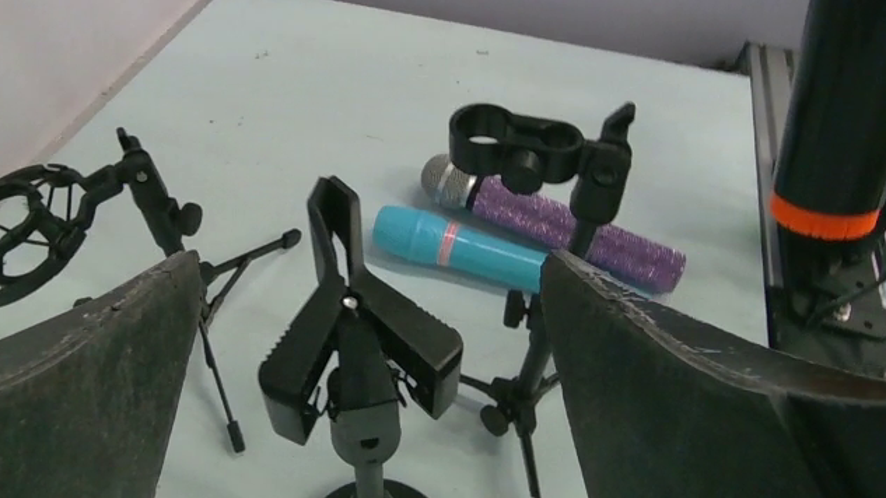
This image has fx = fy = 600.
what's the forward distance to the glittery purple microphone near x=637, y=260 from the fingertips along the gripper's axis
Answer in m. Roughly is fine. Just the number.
0.20
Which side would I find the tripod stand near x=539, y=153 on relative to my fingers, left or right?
right
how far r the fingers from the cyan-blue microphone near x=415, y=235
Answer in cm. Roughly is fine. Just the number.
37
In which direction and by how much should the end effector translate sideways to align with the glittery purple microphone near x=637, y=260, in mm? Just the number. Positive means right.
221
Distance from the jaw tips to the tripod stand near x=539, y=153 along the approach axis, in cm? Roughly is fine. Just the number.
9
